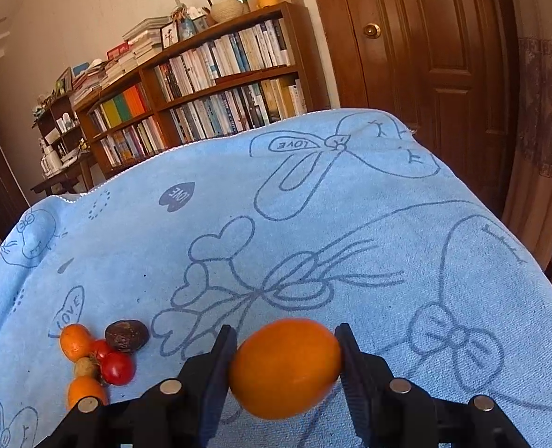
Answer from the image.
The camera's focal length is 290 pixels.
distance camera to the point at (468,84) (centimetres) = 90.2
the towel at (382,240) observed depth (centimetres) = 24.4
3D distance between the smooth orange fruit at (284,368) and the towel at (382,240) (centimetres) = 18.7
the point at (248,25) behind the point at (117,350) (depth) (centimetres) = 78.4
